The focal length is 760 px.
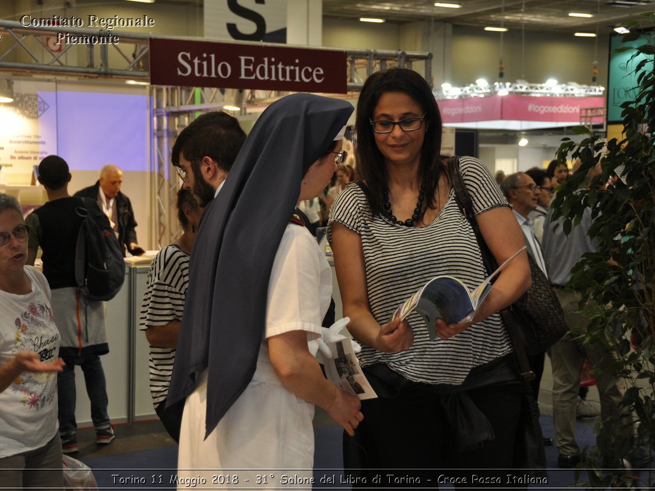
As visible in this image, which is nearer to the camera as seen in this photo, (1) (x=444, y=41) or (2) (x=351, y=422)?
(2) (x=351, y=422)

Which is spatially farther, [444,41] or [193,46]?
[444,41]

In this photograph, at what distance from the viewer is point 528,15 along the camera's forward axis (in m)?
13.9

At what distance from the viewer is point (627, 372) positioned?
6.96ft

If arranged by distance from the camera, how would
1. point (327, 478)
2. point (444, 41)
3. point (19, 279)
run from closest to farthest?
point (19, 279)
point (327, 478)
point (444, 41)

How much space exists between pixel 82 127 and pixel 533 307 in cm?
1005

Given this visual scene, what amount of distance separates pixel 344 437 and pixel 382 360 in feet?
0.88

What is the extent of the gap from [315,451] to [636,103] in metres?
3.04

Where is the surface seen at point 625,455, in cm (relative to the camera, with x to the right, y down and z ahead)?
(84, 59, 212)

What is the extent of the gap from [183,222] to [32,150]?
8267 millimetres

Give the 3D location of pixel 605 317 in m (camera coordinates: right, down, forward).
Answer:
(0.78, 0.20, 2.13)

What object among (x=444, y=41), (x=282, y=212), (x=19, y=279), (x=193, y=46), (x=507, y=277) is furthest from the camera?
(x=444, y=41)

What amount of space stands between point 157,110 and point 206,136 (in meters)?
9.86

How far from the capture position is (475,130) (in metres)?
10.4

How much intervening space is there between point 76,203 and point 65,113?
21.8 feet

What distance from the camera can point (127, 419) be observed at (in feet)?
17.8

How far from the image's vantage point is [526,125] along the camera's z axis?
14.7 m

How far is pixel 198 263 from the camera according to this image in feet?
5.17

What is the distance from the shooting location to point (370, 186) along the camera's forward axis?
2.07 m

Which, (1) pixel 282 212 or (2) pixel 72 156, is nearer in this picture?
(1) pixel 282 212

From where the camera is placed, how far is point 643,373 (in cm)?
208

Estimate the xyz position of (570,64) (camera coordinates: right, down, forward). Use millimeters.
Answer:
(4926, -3661, 15301)

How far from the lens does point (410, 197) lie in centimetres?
206
